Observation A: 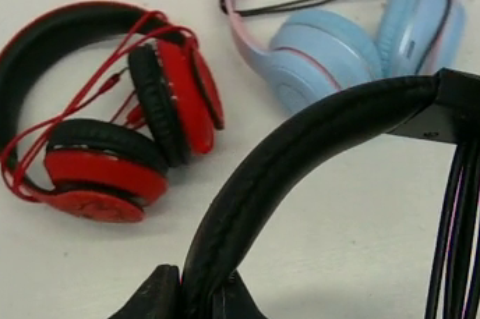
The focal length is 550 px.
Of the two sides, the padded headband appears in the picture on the left.
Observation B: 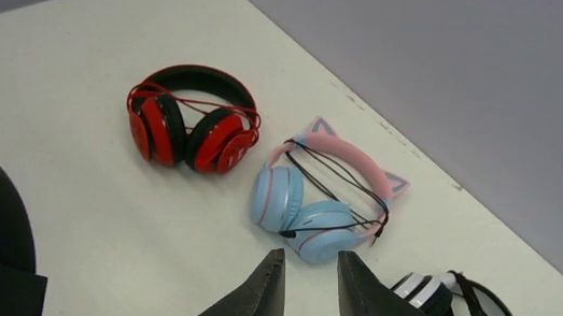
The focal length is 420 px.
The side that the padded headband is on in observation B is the left.
